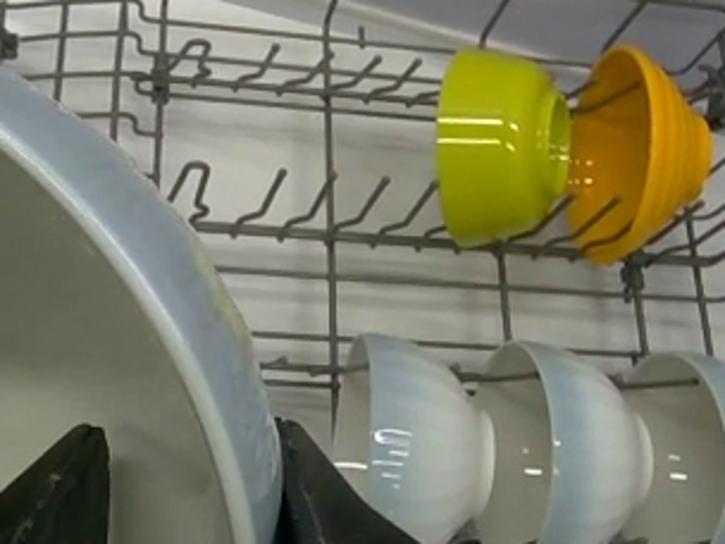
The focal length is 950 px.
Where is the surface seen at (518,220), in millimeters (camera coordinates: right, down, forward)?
(82, -27, 531)

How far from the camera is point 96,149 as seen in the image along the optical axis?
0.115 m

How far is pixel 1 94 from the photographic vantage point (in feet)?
0.347

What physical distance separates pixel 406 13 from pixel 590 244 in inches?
8.16

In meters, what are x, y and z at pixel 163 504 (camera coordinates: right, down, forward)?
(-0.031, 0.036, 0.143)

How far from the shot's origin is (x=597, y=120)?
59.8 cm

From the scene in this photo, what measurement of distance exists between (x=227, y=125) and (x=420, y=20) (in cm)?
15.9

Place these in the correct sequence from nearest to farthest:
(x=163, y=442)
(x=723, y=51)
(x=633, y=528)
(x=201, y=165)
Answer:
(x=163, y=442) < (x=633, y=528) < (x=201, y=165) < (x=723, y=51)

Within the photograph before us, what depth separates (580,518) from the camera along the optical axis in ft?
1.467

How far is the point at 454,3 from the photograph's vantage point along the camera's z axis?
0.654 metres

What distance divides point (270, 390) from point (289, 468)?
42.8 cm

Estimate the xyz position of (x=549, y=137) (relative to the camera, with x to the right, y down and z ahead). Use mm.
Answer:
(96, -70, 519)

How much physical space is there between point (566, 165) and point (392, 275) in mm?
119

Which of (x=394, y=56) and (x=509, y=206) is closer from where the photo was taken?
(x=509, y=206)

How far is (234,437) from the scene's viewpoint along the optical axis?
0.103 metres

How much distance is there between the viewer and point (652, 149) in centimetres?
51.4

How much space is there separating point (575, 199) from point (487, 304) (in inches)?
3.19

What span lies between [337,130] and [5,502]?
53.5 cm

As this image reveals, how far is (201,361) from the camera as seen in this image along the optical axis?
0.327ft

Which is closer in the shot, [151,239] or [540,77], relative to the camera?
[151,239]

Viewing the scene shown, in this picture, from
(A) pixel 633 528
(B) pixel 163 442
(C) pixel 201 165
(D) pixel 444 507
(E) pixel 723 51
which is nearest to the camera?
(B) pixel 163 442

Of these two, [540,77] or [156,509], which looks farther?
[540,77]

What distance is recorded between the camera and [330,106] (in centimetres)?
61.7
